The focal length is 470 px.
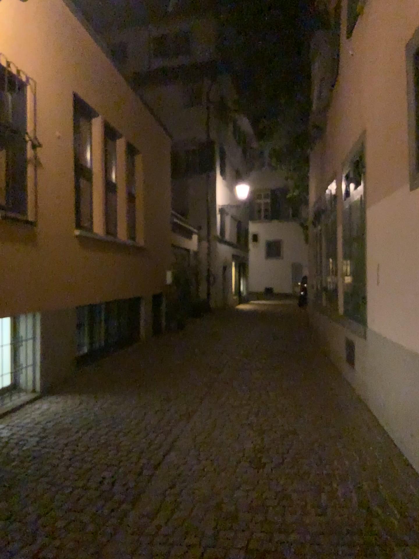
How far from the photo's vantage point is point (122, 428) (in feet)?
14.8

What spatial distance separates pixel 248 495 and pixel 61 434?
77.2 inches

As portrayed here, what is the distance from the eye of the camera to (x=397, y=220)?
13.5ft

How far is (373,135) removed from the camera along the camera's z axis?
4.36m

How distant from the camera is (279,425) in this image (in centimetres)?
449

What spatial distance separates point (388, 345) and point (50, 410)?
3447 millimetres

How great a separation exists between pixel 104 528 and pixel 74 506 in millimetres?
351

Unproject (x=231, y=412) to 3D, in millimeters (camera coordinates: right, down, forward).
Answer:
(239, 1465, 4941)

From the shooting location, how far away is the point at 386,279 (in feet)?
14.4

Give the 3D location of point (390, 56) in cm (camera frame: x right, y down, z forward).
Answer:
(153, -182, 394)

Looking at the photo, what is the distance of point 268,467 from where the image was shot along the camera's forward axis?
360cm

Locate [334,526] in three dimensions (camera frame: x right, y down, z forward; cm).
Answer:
(74, 149, 277)

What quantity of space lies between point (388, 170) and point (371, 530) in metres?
2.90

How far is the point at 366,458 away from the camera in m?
3.69

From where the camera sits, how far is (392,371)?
420 cm

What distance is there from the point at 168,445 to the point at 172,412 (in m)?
0.89

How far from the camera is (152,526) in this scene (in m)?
2.84
